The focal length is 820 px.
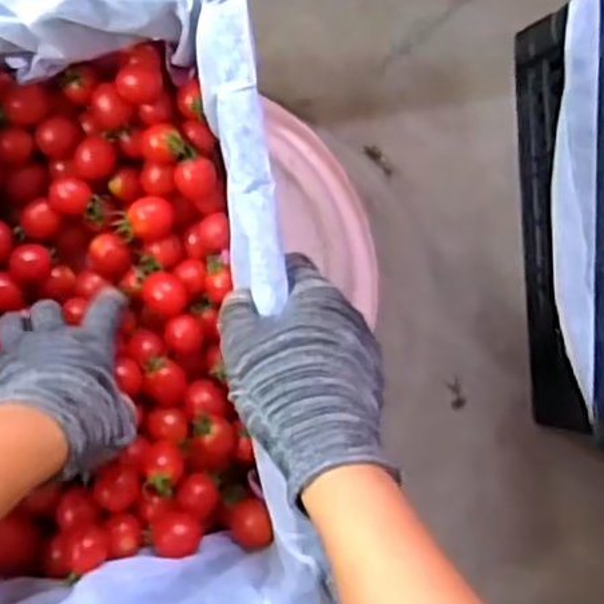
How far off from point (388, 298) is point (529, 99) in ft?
0.743

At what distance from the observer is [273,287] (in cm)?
42.9

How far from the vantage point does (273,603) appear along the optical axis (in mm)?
432

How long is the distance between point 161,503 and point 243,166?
21.6 cm

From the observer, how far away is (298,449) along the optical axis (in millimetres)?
385

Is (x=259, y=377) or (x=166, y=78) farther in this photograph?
(x=166, y=78)

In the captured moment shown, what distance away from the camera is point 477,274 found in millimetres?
760

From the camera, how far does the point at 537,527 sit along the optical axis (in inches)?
30.42

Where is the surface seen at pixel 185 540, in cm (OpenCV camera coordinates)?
(-7.0, 13.6, 49.0)

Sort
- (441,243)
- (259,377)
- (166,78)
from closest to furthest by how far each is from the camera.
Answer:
1. (259,377)
2. (166,78)
3. (441,243)

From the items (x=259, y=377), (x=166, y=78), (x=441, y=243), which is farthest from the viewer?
(x=441, y=243)

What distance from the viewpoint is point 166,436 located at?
20.42 inches

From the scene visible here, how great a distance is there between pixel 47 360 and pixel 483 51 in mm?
519

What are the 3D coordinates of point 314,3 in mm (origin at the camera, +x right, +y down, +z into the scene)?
(11, -274, 727)

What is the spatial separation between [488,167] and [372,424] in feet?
1.360

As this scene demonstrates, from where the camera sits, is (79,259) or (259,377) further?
(79,259)

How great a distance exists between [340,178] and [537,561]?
369mm

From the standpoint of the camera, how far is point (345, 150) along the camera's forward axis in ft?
2.435

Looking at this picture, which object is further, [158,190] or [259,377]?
[158,190]

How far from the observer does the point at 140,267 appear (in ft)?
1.741

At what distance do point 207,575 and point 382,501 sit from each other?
15.2cm

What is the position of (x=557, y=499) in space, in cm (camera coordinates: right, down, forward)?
(21.3, 16.3, 77.2)

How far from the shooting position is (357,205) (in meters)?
0.740
